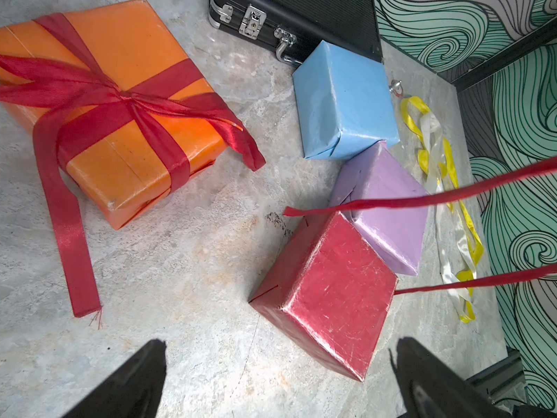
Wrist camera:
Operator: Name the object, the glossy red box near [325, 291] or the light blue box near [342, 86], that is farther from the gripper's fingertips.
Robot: The light blue box
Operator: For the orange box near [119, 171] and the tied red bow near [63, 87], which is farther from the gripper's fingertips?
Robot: The tied red bow
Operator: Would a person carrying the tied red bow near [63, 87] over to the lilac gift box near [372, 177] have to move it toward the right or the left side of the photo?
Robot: Right
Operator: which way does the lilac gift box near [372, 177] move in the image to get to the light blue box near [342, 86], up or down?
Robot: Up
